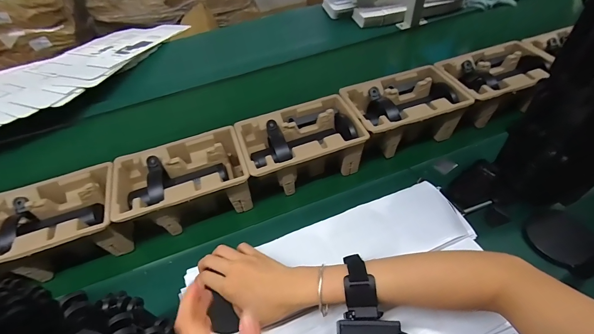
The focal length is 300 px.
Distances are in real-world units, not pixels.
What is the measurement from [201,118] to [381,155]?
29.18 inches

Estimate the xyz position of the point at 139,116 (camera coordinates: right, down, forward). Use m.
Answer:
(-0.538, -0.173, 1.042)

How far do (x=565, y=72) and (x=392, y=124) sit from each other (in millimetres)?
242

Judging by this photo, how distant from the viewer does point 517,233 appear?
19.55 inches

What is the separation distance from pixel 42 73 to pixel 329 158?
889 millimetres

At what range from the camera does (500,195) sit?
563 mm

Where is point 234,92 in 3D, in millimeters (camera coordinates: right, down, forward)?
(-228, -274, 1108)

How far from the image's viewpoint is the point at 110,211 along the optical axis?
0.485 m

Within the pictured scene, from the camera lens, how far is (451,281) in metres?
0.333

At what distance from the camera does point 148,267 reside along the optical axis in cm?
51.7

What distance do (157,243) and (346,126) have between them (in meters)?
0.427

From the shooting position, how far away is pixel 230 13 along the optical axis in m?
1.916

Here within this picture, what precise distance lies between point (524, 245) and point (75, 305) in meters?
0.609

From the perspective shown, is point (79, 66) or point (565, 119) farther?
point (79, 66)

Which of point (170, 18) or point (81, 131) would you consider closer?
point (81, 131)

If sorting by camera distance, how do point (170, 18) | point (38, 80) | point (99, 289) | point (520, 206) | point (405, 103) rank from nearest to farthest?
1. point (99, 289)
2. point (520, 206)
3. point (405, 103)
4. point (38, 80)
5. point (170, 18)

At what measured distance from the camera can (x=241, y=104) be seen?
1.130m

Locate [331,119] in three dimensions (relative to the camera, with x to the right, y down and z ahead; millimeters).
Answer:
(69, -95, 607)

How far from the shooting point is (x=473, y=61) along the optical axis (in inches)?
26.17

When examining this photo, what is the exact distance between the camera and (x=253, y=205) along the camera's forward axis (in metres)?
0.596

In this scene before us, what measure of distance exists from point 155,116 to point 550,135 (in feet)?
3.551

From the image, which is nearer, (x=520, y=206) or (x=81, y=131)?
(x=520, y=206)

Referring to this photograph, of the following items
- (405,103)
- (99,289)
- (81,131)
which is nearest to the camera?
(99,289)
